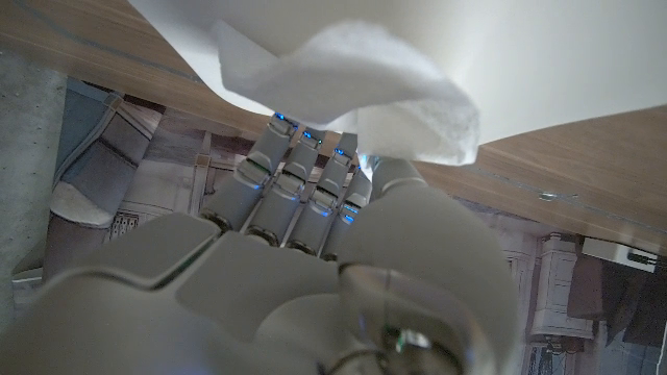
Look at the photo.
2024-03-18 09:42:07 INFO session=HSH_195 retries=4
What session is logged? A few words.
HSH_195
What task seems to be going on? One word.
Wiping
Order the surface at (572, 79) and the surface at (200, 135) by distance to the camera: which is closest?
The surface at (572, 79) is in front.
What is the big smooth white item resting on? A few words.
A wood-look surface
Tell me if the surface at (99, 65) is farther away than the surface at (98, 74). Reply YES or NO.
NO.
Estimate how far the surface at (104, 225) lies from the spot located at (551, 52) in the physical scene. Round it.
Best guess: 69cm.
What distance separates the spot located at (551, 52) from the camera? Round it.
Around 8cm.
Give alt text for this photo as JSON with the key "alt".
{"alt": "A grey robot hand with small blue lights near a crumpled white sheet at a wooden surface"}
